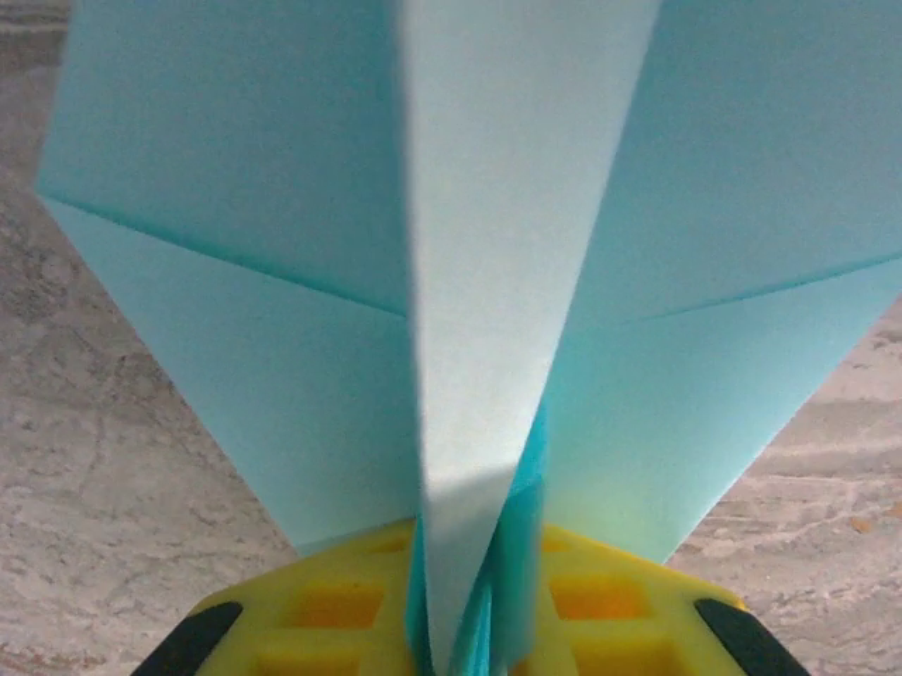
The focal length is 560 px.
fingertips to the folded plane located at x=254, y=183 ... 7 cm
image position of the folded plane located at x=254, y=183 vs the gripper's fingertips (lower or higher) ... higher
